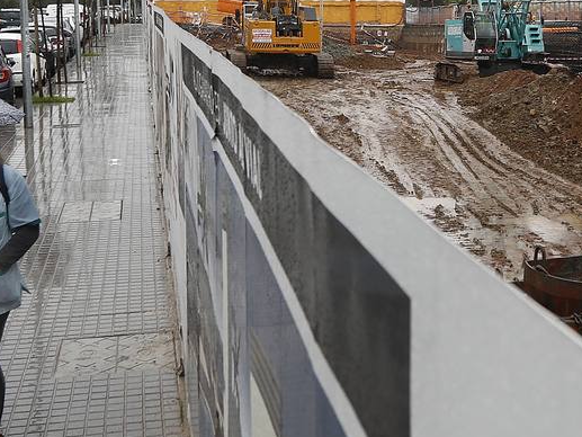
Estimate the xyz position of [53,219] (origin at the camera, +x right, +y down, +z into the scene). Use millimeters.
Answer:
(-2740, -2, 13095)

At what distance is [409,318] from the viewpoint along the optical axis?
1.19 metres

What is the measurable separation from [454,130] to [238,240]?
2039 centimetres

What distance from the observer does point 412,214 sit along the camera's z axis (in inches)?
45.6

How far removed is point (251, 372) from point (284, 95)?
2582cm

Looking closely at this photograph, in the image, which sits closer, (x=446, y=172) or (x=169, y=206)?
(x=169, y=206)

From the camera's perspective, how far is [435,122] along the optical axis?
24.1 meters

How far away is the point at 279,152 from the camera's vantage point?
2264 millimetres

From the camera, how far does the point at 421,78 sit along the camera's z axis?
35.3 meters

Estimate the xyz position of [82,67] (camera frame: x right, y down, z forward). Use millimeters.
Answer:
(-7436, -5450, 40153)

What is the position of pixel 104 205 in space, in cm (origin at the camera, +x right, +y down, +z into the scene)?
(-230, -17, 1391)

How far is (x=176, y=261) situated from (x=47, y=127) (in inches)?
595

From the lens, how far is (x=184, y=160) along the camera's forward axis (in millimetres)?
6210

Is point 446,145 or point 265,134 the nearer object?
point 265,134

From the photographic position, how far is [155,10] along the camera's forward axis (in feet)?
62.5

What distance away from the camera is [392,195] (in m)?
1.29

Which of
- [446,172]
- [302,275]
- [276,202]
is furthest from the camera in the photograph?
[446,172]

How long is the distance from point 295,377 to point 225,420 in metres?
1.59

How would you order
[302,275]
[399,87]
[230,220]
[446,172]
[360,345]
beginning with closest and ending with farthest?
[360,345]
[302,275]
[230,220]
[446,172]
[399,87]

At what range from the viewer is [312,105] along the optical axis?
2602cm

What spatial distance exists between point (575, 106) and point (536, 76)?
435 centimetres

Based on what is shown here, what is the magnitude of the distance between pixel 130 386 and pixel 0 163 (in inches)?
74.0

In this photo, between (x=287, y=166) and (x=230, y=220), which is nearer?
(x=287, y=166)
